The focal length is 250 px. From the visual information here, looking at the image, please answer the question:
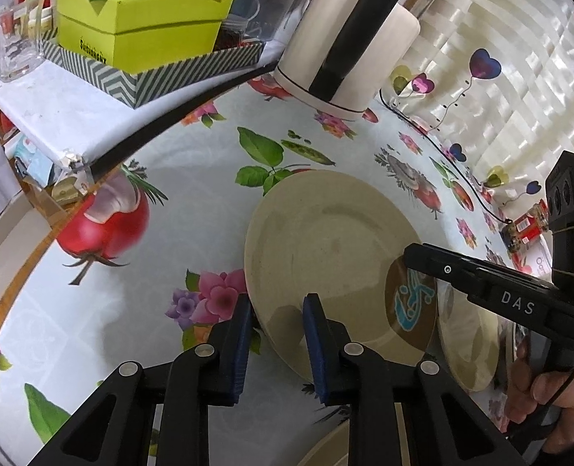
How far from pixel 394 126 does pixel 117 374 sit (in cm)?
47.2

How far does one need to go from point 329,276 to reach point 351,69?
0.23m

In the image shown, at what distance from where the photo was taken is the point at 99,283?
108 mm

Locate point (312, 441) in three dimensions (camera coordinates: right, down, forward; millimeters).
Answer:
(16, 119, 109)

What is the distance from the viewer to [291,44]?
0.26 meters

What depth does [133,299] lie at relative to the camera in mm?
113

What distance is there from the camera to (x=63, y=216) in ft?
0.37

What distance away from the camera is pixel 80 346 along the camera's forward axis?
0.287ft

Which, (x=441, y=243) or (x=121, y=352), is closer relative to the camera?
(x=121, y=352)

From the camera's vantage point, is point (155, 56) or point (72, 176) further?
point (155, 56)

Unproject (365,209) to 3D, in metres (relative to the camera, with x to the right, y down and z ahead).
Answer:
(0.060, -0.018, 0.188)

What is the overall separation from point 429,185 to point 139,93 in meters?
0.37

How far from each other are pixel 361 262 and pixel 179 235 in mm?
122

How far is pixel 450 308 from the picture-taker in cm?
19.3

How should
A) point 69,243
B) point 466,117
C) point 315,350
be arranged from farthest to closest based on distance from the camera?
point 466,117
point 69,243
point 315,350

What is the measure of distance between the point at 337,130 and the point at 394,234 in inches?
6.09

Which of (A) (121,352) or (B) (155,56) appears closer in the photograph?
(A) (121,352)

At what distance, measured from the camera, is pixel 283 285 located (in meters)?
0.14

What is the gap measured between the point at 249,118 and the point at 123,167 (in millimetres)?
130

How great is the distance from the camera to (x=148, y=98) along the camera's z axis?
0.608ft

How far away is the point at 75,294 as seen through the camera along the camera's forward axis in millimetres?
98

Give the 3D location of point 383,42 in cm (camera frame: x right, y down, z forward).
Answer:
(11.2, -21.6, 21.2)

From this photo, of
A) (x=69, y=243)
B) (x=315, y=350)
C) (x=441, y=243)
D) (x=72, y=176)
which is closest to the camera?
(x=315, y=350)
